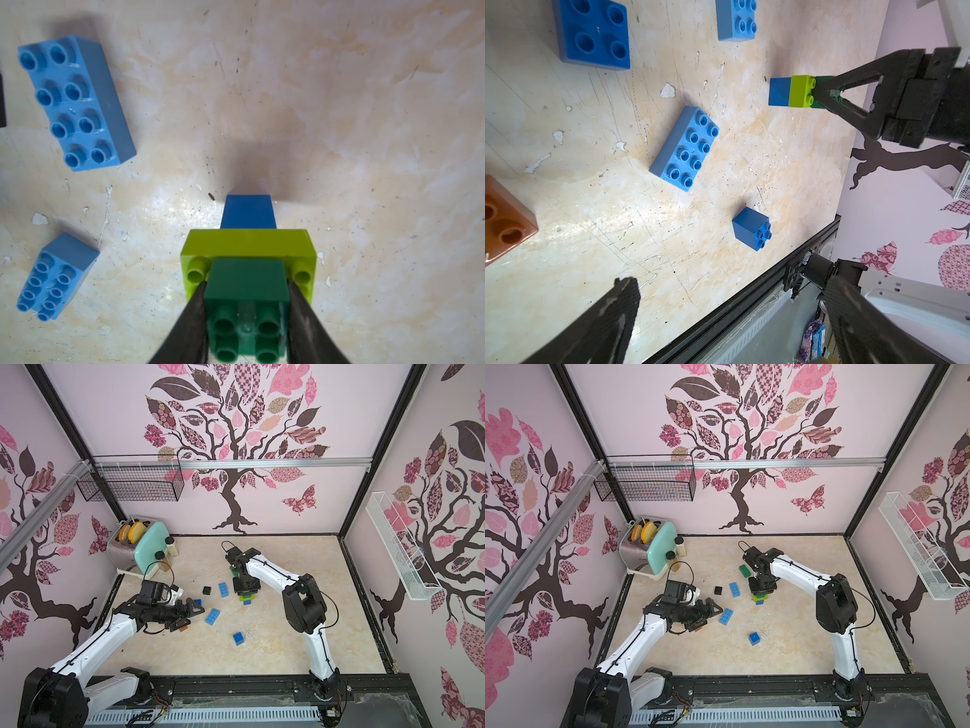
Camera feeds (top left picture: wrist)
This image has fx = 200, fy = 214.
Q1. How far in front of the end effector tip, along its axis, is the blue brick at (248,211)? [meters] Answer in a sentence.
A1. Along where the gripper points, the separation between its tips and the blue brick at (248,211) is 0.045 m.

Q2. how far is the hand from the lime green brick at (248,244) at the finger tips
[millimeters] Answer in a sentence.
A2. The Euclidean distance from the gripper fingertips to the lime green brick at (248,244) is 24 mm.

